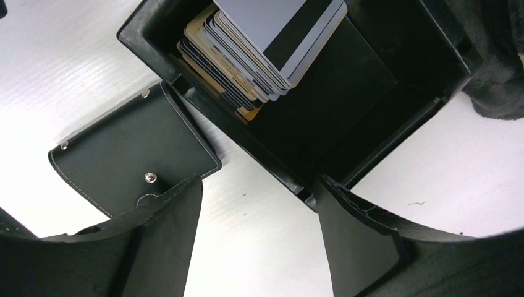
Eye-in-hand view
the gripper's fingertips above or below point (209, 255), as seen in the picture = above
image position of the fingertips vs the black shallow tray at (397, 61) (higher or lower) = lower
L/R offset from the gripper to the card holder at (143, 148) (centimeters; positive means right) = -8.7
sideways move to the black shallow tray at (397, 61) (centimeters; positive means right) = 10.1
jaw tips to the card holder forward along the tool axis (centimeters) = 4.5
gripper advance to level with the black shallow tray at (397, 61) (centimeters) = 8.9
